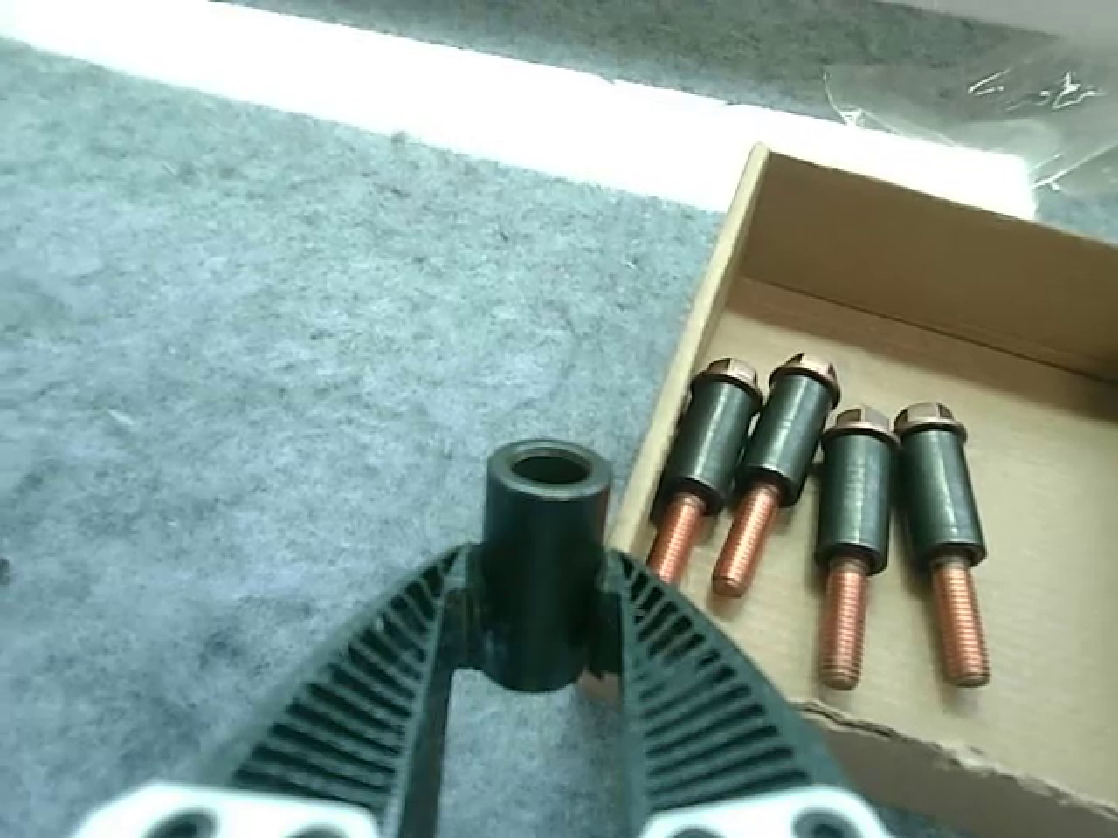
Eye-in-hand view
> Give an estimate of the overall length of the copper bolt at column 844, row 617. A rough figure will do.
around 32 mm
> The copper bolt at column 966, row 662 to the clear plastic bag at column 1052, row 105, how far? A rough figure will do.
around 261 mm
